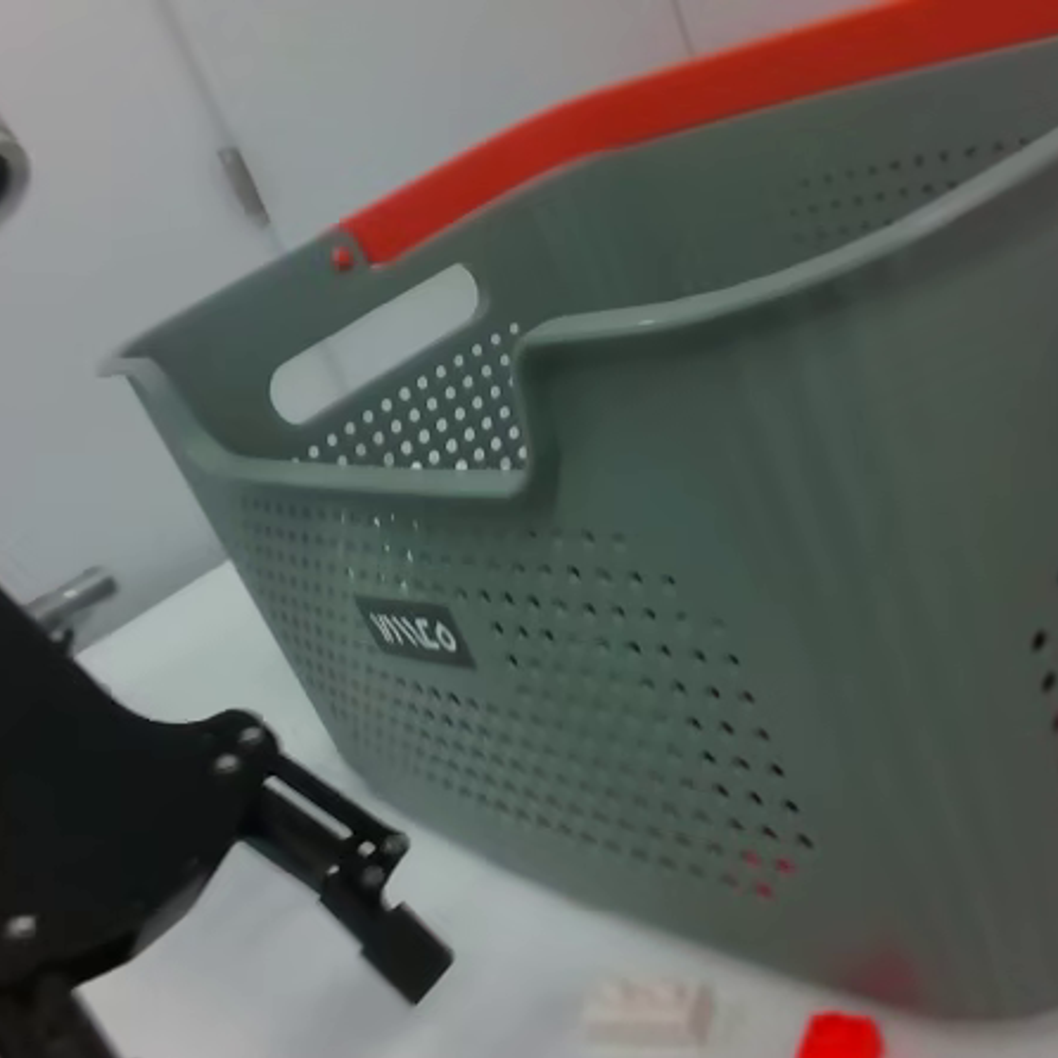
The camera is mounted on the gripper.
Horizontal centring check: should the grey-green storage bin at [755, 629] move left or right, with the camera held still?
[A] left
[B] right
A
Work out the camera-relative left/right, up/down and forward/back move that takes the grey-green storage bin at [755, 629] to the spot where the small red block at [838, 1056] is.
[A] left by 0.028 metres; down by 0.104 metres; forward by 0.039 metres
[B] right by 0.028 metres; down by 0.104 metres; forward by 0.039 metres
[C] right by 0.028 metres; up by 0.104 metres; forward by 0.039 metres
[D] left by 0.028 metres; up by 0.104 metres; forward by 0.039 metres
B
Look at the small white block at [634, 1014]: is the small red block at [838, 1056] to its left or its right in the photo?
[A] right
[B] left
A
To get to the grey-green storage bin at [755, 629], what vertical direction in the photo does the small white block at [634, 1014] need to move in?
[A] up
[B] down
A
